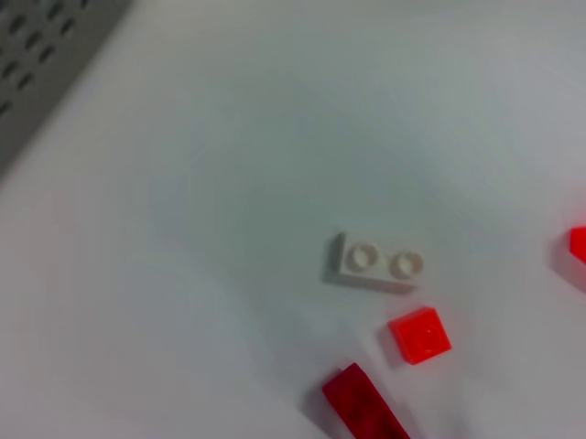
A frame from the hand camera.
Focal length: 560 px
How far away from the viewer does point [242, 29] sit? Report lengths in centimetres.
About 20.7 centimetres
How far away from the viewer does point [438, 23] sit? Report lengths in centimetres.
About 21.2 centimetres
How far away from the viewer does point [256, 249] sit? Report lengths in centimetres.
About 20.0 centimetres
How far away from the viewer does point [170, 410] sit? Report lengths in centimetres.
About 19.4 centimetres
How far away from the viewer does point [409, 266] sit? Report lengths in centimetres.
About 19.5 centimetres
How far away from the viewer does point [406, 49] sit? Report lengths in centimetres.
About 21.0 centimetres
